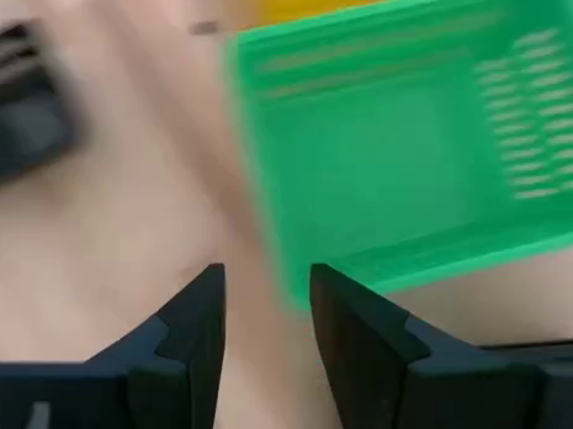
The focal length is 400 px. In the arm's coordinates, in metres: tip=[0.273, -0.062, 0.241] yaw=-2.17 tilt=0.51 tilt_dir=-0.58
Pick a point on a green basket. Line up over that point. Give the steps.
Green basket: pixel (433, 118)
Spot straight below the gripper: (250, 273)
Error right in the picture ≈ 0.108 m
Error up in the picture ≈ 0.093 m
Picture right, in the arm's axes = (cos(yaw), sin(yaw)) = (cos(-2.17), sin(-2.17)) = (-0.564, -0.826)
Picture up, in the arm's axes = (-sin(yaw), cos(yaw)) = (0.826, -0.564)
Move = error right * picture right + error up * picture up = 0.108 * (-0.564, -0.826) + 0.093 * (0.826, -0.564) = (0.016, -0.142) m
Target = tip + move = (0.273, -0.062) + (0.016, -0.142) = (0.289, -0.204) m
Length of the move = sqrt(0.016^2 + (-0.142)^2) = 0.143 m
Lined up to begin with (within 0.02 m)? 0.143 >= 0.02, so no
